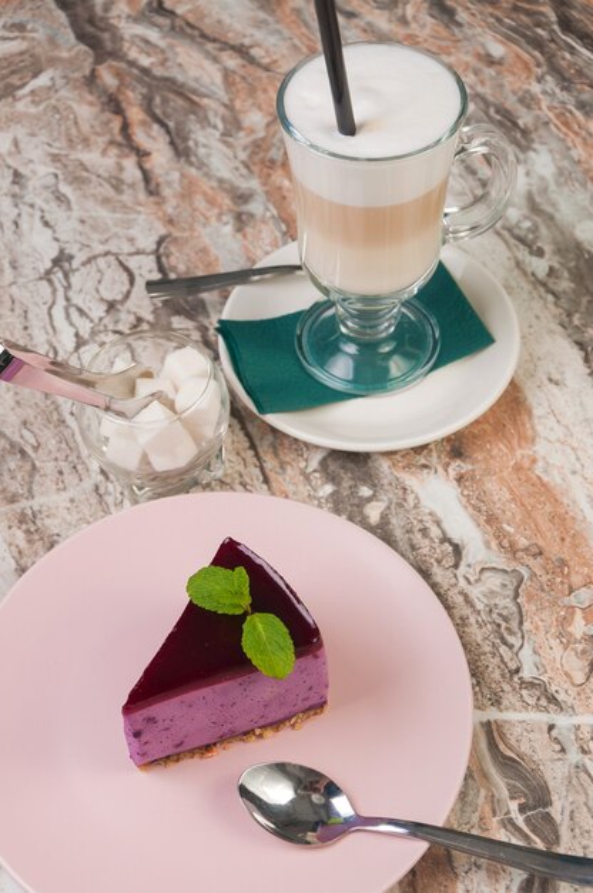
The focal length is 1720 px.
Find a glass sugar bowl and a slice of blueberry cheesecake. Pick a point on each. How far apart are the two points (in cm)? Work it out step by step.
Glass sugar bowl: at (166, 421), depth ≈ 76.4 cm
Slice of blueberry cheesecake: at (228, 664), depth ≈ 70.4 cm
Gap in the image plane ≈ 10.5 cm
Depth gap = 76.4 - 70.4 = 6.0 cm
Straight-line distance = sqrt(gap in the image plane^2 + depth gap^2) = sqrt(10.5^2 + 6.0^2) = 12.1 cm
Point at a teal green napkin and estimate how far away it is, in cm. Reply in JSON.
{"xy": [300, 387], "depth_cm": 82.2}
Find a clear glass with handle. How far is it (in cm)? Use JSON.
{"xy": [382, 244], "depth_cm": 77.5}
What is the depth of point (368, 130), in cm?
73.9
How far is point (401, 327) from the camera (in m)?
0.86
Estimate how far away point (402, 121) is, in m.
0.74
